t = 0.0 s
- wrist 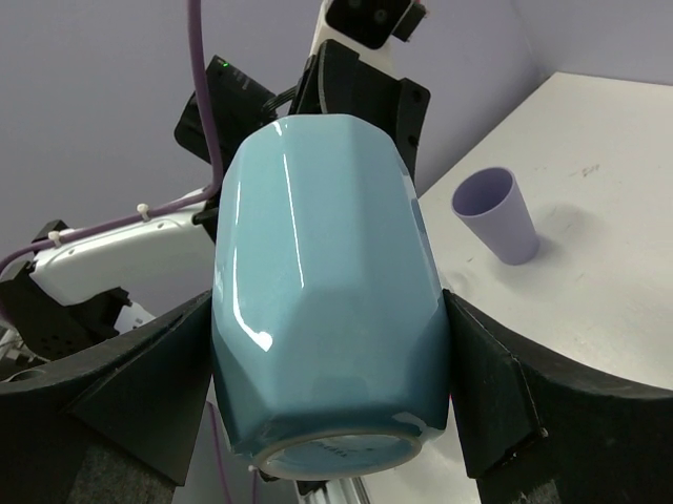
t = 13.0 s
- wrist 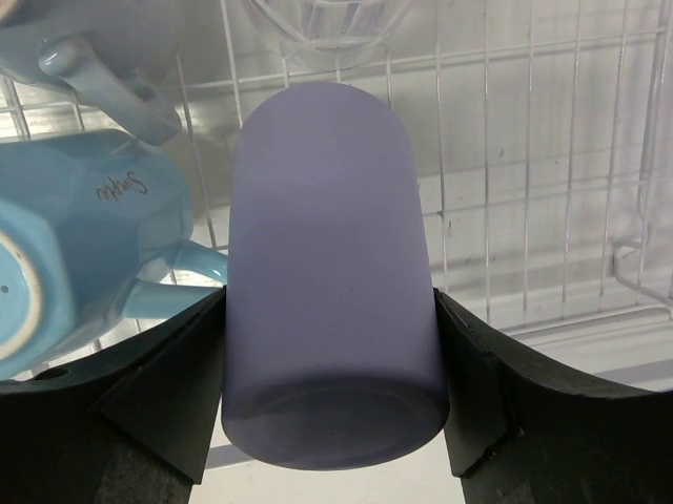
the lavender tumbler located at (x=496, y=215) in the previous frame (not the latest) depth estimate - 51 cm
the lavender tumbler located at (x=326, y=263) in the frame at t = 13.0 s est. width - 6 cm
